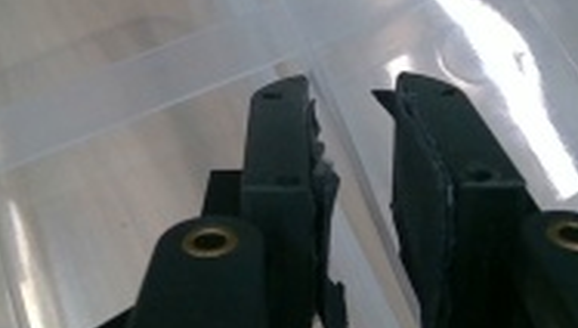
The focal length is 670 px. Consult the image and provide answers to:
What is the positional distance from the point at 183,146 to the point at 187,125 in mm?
10

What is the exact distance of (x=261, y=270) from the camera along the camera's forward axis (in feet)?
0.221

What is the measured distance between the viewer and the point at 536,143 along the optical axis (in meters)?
0.301

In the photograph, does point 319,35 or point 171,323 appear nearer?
point 171,323

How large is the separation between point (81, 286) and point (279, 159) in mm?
220

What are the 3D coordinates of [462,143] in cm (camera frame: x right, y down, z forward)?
(2.2, -0.3, 8.3)

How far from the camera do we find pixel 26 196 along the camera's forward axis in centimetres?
29.4

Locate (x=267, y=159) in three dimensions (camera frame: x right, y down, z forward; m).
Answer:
(-0.003, -0.001, 0.084)

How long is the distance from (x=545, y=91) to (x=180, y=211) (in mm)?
176

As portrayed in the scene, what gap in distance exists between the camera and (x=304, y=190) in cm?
7.8

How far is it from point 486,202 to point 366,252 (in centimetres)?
21.2

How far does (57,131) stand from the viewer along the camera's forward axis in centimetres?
30.2

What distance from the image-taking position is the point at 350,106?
30.8 cm

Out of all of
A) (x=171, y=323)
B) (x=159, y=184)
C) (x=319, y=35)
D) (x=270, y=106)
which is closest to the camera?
(x=171, y=323)

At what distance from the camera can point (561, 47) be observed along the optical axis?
12.53 inches

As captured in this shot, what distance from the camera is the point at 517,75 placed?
31.2 centimetres

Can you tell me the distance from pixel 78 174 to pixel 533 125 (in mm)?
205

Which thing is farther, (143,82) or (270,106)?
(143,82)

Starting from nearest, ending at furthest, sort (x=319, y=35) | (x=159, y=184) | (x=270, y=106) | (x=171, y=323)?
(x=171, y=323), (x=270, y=106), (x=159, y=184), (x=319, y=35)

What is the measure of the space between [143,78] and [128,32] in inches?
1.10

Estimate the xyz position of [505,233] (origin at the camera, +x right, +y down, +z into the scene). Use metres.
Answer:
(0.024, 0.008, 0.077)

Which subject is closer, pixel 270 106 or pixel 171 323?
pixel 171 323

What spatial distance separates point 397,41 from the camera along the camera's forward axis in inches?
12.53
